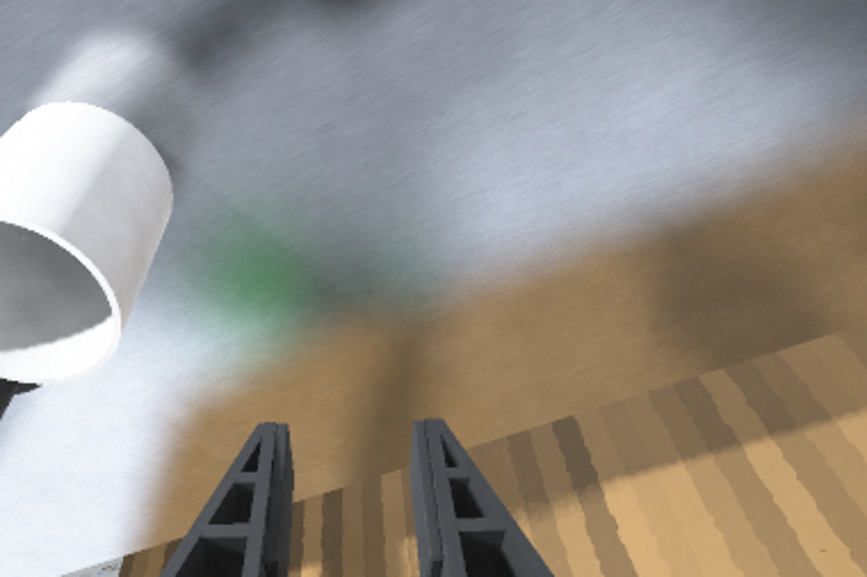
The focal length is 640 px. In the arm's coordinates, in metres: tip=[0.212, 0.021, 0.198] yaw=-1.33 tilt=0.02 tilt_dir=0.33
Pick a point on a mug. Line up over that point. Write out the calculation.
Mug: at (23, 277)
Where the gripper would land: (344, 94)
Error right in the image ~ -0.161 m
Error up in the image ~ -0.069 m
Image right, in the arm's axes = (cos(yaw), sin(yaw)) = (cos(-1.33), sin(-1.33)) = (0.238, -0.971)
Image up, in the arm's axes = (-sin(yaw), cos(yaw)) = (0.971, 0.238)
Move = error right * image right + error up * image up = -0.161 * (0.238, -0.971) + (-0.069) * (0.971, 0.238) = (-0.105, 0.140) m
Target = tip + move = (0.212, 0.021) + (-0.105, 0.140) = (0.107, 0.161) m
Length of the move = sqrt((-0.105)**2 + 0.140**2) = 0.175 m
Lined up before moving (within 0.02 m)? 0.175 >= 0.02, so no
